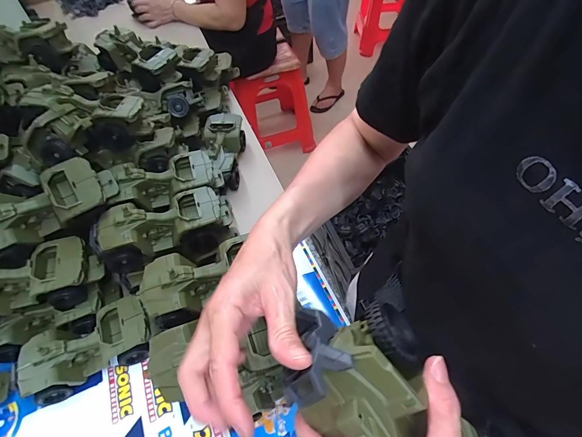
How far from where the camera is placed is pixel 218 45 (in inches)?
43.73

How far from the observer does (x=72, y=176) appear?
466 millimetres

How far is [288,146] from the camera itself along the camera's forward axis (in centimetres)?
167.2

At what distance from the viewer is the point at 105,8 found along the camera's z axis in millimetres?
1164

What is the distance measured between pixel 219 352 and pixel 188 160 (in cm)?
42.7

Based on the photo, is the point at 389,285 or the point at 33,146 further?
the point at 33,146

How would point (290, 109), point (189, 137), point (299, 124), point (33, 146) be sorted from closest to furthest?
point (33, 146) → point (189, 137) → point (299, 124) → point (290, 109)

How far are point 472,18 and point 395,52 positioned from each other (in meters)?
0.08

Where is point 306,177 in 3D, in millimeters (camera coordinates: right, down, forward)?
(15, -40, 329)

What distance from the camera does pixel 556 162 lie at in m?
0.15

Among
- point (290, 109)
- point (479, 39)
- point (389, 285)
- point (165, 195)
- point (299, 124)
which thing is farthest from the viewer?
point (290, 109)

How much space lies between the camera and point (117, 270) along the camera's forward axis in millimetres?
494

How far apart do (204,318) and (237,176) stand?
0.47 metres

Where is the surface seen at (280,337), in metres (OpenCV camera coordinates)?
(-0.007, 0.077, 0.217)

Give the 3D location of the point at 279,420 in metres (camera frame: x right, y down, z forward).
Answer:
(-0.015, 0.272, 0.454)

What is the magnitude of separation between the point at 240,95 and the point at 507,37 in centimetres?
128.6

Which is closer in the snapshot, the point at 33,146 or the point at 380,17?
the point at 33,146

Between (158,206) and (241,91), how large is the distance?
0.91m

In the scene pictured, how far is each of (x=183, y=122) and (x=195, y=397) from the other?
0.61 meters

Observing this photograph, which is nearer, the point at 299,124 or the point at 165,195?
the point at 165,195

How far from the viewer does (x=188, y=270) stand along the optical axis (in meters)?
0.43

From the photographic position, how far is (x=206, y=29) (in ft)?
3.53

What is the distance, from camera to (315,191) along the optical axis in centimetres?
32.2
